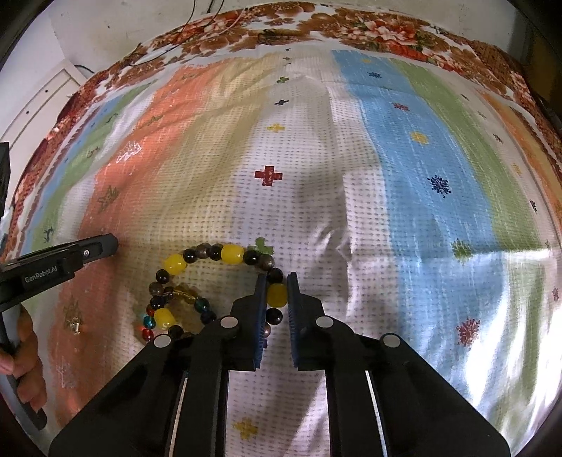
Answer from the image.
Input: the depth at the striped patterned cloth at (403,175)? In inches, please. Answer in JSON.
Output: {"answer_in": 5.7}
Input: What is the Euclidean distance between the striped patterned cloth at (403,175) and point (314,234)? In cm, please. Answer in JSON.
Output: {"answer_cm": 8.8}
